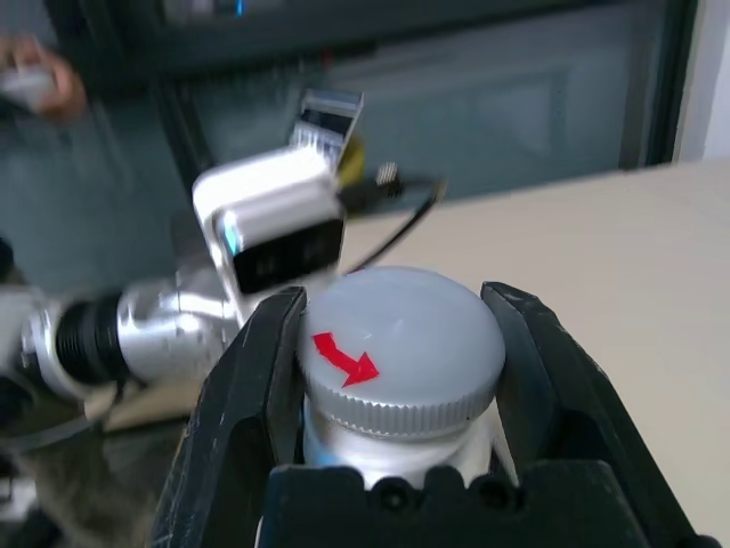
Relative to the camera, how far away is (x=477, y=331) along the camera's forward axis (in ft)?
0.340

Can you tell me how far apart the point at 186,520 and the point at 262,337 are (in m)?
0.038

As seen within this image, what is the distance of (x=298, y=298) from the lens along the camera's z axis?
11.2 centimetres

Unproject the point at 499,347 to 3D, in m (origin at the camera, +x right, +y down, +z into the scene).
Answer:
(0.032, 0.017, 0.102)

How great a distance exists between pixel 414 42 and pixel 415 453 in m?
1.096

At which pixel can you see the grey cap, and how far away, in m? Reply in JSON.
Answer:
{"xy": [399, 336], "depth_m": 0.102}

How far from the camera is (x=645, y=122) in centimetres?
119.9

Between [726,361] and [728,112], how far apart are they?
1064 millimetres

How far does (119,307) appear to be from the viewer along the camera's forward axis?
24.5 centimetres

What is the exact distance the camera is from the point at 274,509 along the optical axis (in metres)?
0.057

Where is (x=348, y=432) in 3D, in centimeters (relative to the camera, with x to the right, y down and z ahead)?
(-0.2, 3.5, 9.8)

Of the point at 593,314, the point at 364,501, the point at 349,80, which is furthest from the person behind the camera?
the point at 349,80

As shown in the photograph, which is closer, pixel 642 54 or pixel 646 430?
pixel 646 430

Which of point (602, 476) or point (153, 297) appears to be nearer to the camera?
point (602, 476)

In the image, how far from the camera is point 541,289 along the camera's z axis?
0.417 m

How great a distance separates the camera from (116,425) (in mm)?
1038

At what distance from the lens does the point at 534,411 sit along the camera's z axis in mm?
87

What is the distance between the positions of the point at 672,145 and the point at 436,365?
4.553ft
